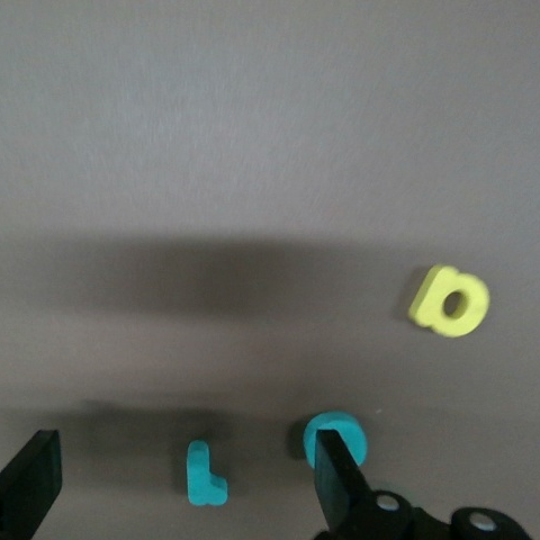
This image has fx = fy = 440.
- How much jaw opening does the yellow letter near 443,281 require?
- 2.7 centimeters
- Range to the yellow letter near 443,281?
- 16.7 centimeters
